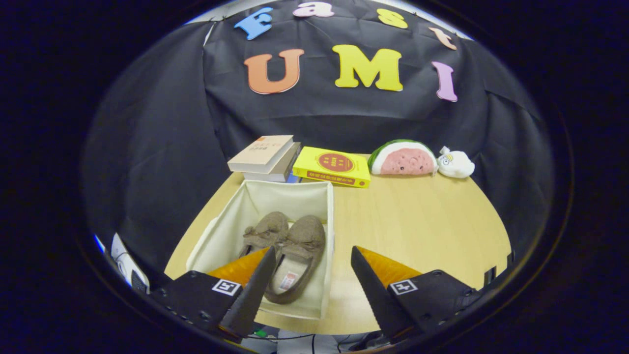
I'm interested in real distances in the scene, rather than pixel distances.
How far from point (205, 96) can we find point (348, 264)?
112.0 cm

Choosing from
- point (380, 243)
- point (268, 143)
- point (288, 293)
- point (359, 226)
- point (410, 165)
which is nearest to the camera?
point (288, 293)

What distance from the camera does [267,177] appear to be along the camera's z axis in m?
0.49

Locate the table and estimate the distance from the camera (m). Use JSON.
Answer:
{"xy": [417, 221], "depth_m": 0.381}

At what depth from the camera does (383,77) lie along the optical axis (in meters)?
0.61

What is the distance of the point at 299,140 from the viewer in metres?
0.86

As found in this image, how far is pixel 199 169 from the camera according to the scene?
0.73 metres

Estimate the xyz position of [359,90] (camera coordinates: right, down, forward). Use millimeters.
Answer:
(211, -528, 678)

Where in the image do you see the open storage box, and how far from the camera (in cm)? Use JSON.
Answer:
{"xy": [275, 196], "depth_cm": 31.8}

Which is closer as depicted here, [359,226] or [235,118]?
[359,226]

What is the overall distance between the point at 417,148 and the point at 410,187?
0.593 ft

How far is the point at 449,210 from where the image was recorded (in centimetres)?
39.9

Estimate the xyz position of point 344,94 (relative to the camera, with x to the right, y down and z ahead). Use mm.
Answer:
(130, -506, 699)

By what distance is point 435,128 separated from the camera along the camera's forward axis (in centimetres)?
72.8

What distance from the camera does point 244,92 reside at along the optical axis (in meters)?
0.69

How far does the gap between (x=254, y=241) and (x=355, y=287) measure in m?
0.23

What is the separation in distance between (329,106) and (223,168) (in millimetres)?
781

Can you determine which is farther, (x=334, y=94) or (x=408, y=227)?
(x=334, y=94)

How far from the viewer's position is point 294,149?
0.64 meters
